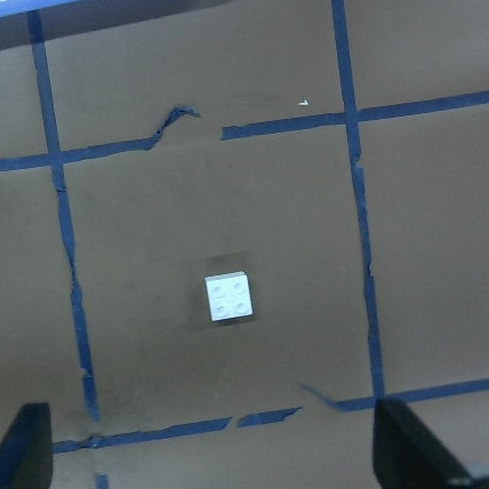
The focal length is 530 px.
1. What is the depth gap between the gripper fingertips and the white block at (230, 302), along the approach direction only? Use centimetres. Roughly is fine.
25
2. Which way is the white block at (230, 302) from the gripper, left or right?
right
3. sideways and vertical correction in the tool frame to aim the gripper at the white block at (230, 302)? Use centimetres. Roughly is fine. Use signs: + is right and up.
[3, -3]
